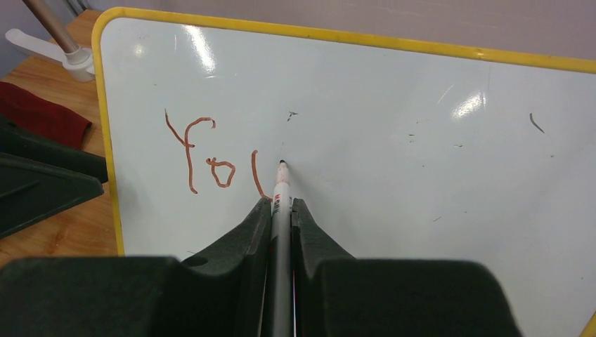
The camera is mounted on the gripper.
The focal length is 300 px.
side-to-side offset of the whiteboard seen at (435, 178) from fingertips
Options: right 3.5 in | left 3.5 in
right 3.5 in
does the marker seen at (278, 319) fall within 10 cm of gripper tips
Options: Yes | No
Yes
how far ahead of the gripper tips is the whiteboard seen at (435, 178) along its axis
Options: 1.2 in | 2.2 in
1.2 in
